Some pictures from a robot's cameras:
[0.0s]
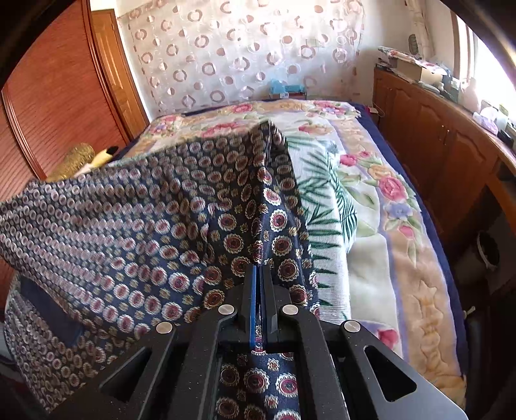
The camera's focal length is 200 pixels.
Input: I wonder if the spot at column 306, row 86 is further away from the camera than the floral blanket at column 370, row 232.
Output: yes
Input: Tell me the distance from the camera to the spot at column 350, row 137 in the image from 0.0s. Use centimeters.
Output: 77.2 cm
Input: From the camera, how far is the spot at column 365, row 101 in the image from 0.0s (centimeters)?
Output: 149.3 cm
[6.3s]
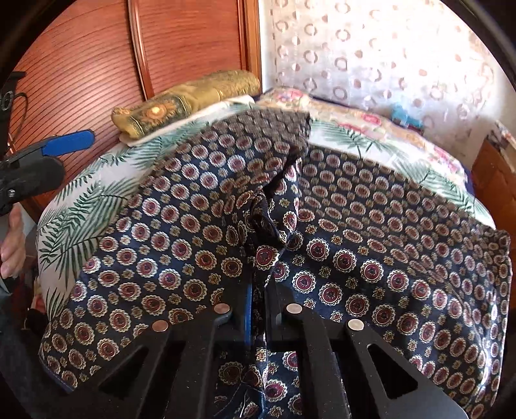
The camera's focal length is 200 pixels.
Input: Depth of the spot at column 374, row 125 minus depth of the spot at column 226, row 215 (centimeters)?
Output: 76.1 cm
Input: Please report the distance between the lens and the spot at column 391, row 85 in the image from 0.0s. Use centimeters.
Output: 105.4 cm
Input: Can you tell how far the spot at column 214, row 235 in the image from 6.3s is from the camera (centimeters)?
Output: 14.3 cm
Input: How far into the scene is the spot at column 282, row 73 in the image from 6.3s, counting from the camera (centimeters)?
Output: 171.5 cm
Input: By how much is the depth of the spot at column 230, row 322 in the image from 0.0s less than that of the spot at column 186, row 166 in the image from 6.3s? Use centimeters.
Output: 9.2 cm
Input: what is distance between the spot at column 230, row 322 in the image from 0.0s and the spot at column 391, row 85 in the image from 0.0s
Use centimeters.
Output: 187.2 cm
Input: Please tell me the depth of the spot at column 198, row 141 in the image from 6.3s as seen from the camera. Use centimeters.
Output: 17.8 cm
